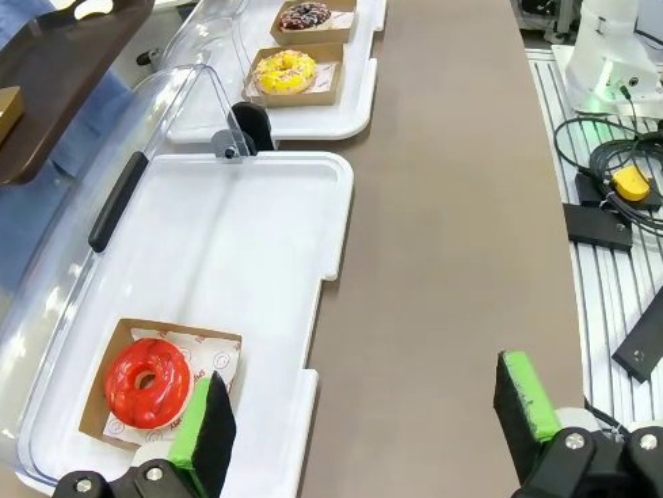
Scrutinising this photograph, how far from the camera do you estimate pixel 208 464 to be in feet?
0.354

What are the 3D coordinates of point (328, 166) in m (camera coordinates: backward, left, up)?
(-0.588, 0.003, 0.100)

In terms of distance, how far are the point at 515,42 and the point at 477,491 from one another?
0.770 m

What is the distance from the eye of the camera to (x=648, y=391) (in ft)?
1.884

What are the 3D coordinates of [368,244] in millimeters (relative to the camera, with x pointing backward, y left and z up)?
(-549, -41, 4)

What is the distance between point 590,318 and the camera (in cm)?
65.4

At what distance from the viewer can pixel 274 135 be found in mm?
646

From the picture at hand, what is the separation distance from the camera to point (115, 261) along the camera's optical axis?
0.526 m

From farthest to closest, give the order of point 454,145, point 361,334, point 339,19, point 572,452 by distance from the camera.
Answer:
point 339,19 > point 454,145 > point 361,334 > point 572,452

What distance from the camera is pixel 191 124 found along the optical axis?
0.656 m

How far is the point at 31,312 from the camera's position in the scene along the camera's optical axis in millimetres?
353

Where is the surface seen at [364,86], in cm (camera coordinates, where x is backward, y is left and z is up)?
(-69.6, -4.9, 23.9)

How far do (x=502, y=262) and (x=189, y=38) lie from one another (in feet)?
1.517

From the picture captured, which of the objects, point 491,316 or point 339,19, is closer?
point 491,316

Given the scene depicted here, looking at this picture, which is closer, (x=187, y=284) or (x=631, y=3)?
(x=187, y=284)

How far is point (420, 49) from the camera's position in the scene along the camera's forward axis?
0.806m

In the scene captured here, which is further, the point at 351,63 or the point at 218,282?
the point at 351,63

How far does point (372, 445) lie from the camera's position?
41.5 cm

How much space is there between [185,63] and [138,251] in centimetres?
23.2

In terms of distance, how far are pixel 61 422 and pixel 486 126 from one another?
0.652 metres

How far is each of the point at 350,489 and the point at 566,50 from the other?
101.8cm

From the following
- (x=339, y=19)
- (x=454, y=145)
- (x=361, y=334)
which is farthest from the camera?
(x=339, y=19)

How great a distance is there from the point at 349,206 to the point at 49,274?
12.70 inches
